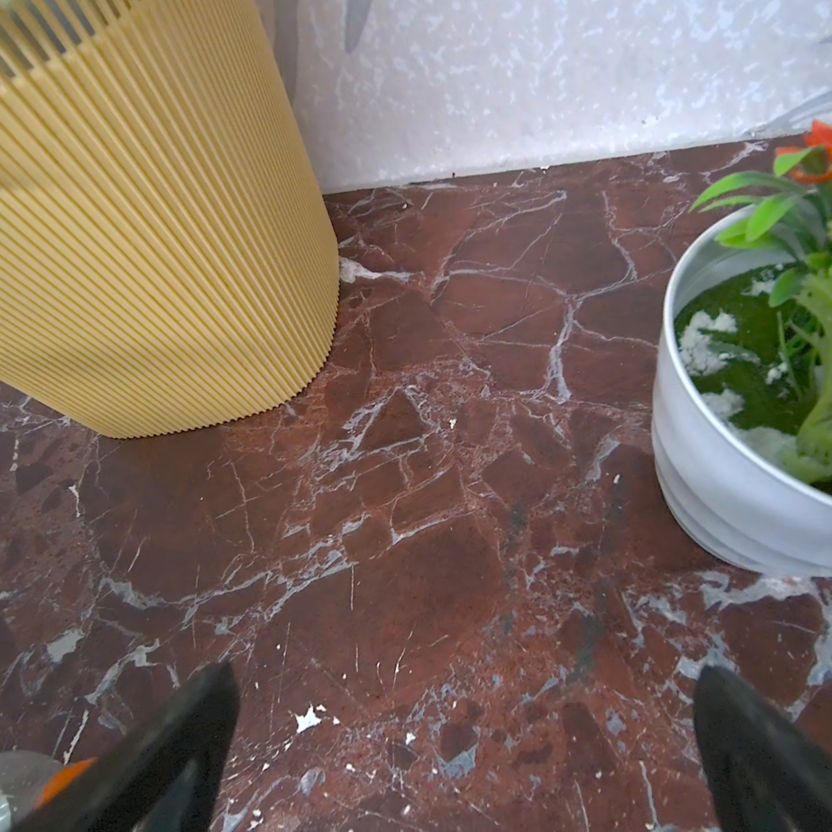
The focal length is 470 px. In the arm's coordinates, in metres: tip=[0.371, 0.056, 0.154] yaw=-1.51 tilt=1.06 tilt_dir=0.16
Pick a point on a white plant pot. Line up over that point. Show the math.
White plant pot: pixel (764, 521)
Where the gripper would land: (508, 721)
Gap right in the image ~ 0.094 m
Gap up in the image ~ 0.048 m
Image right, in the arm's axes = (cos(yaw), sin(yaw)) = (cos(-1.51), sin(-1.51)) = (0.061, -0.998)
Image up, in the arm's axes = (-sin(yaw), cos(yaw)) = (0.998, 0.061)
Move = gap right * image right + gap up * image up = 0.094 * (0.061, -0.998) + 0.048 * (0.998, 0.061) = (0.054, -0.091) m
Goal = tip + move = (0.371, 0.056) + (0.054, -0.091) = (0.425, -0.035) m
Distance to move = sqrt(0.054**2 + (-0.091)**2) = 0.106 m
Lined up before moving (within 0.02 m)? 0.106 >= 0.02, so no
